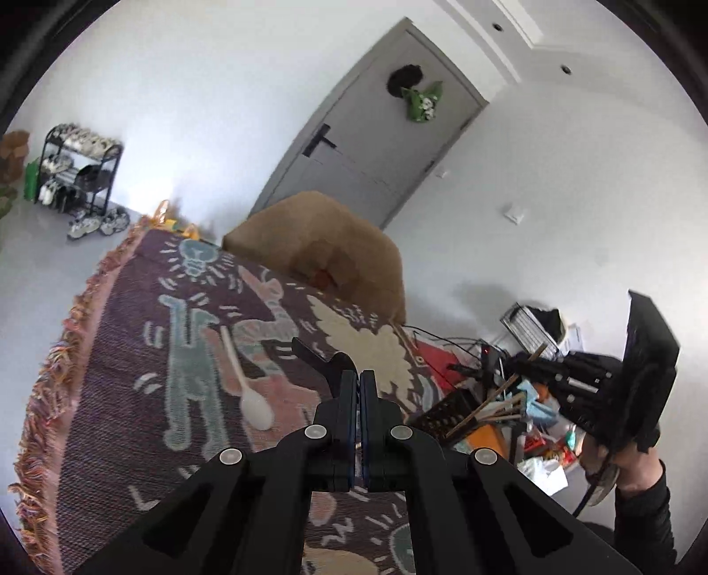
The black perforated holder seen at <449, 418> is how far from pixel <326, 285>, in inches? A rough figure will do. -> Approximately 21 inches.
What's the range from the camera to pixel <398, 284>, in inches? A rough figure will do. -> Approximately 33 inches.
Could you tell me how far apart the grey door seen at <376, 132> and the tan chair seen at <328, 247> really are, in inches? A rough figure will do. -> Approximately 46 inches.
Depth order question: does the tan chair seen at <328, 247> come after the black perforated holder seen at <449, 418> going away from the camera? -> Yes.
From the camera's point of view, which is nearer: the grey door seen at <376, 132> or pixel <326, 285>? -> Pixel <326, 285>.
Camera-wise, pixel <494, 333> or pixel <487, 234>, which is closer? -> Pixel <494, 333>.
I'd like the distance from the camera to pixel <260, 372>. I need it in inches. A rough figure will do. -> Approximately 14 inches.
